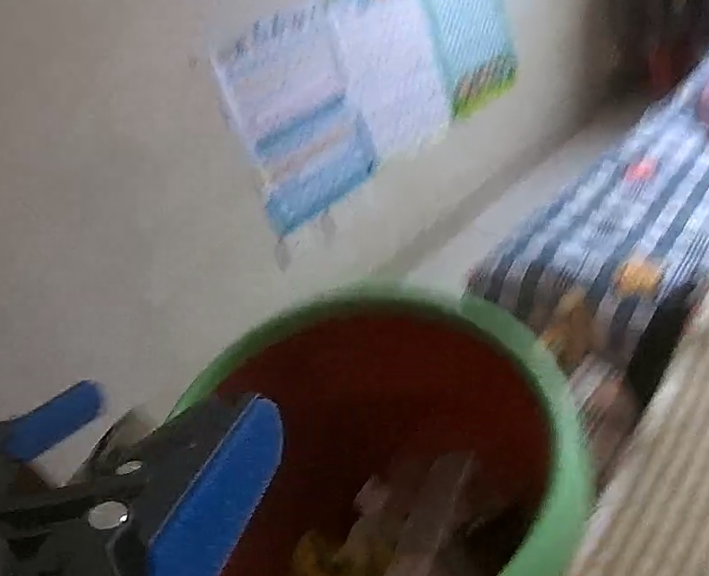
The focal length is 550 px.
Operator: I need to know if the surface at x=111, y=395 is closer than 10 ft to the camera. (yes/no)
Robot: Yes
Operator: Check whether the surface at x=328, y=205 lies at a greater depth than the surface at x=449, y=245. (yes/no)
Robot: No
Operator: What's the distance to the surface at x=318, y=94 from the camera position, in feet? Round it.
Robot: ~5 ft
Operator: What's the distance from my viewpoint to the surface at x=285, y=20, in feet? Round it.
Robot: ~5 ft
